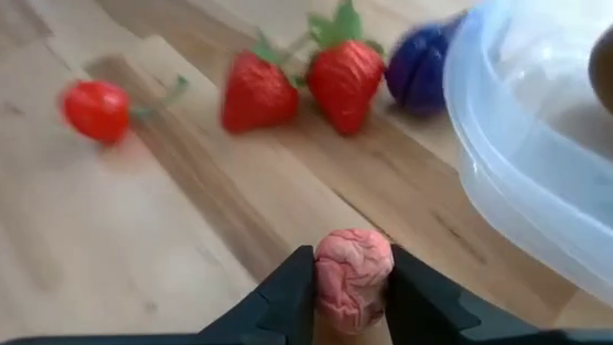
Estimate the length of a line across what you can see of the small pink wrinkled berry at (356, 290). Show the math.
True size ≈ 2.6 cm
Opposite edges: (352, 229), (359, 332)
Size in pixels = √((359 - 352)² + (332 - 229)²) = 103 px
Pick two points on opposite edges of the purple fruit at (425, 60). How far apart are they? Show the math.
True size ≈ 2.1 cm
Opposite edges: (392, 53), (444, 64)
Size in pixels = √((444 - 392)² + (64 - 53)²) = 53 px
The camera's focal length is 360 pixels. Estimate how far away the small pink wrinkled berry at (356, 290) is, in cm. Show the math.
Distance = focal length × true size / size in pixels = 360 × 2.6 / 103 = 9.1 cm
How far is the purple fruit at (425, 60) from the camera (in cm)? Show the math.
Distance = focal length × true size / size in pixels = 360 × 2.1 / 53 = 14.3 cm
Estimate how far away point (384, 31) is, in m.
0.200
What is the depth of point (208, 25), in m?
0.206
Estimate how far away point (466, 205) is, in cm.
13.3
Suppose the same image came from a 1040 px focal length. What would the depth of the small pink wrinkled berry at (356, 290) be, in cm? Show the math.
Distance = focal length × true size / size in pixels = 1040 × 2.6 / 103 = 26.3 cm
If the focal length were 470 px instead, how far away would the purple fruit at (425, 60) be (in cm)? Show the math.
Distance = focal length × true size / size in pixels = 470 × 2.1 / 53 = 18.6 cm
